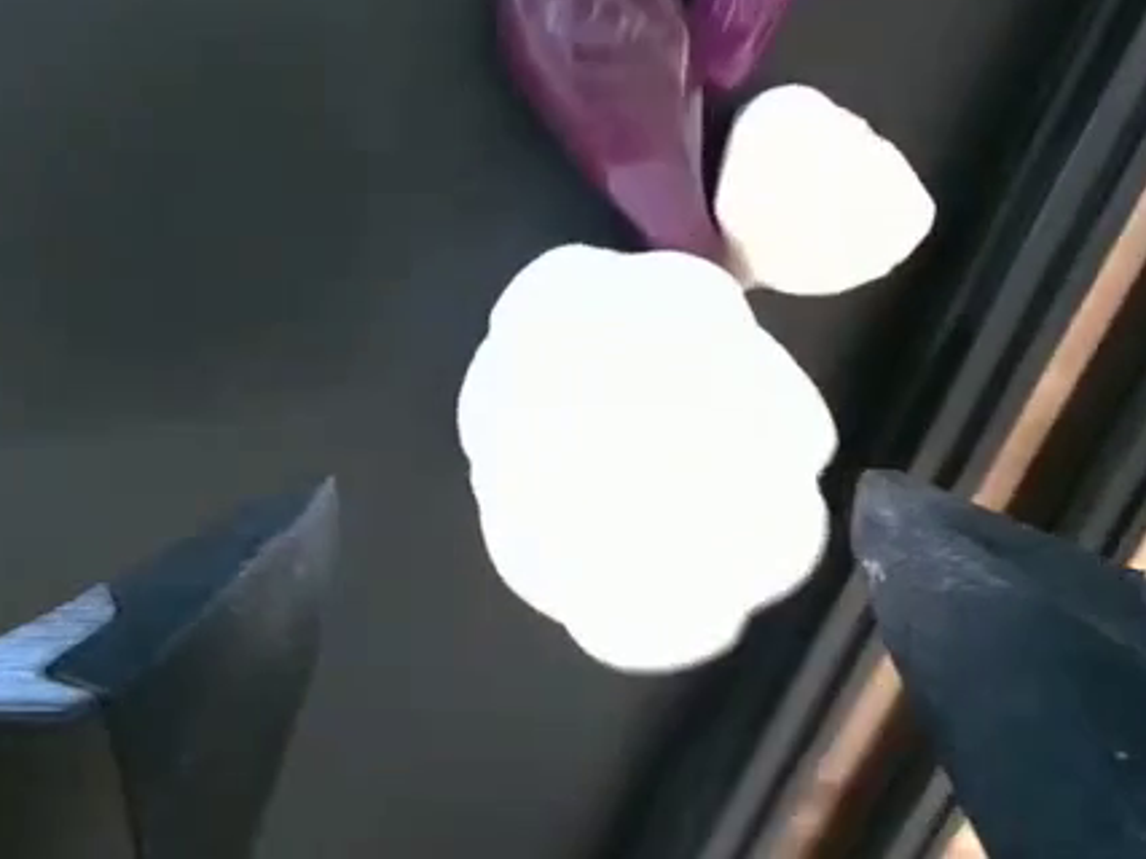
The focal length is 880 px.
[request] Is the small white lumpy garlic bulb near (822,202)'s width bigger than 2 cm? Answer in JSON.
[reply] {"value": true}
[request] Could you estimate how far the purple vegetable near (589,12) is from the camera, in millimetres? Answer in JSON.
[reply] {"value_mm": 132}
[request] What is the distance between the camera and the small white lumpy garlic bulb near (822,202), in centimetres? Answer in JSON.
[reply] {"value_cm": 14.5}
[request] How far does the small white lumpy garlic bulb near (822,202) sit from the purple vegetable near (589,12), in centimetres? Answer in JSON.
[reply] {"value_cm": 5.0}
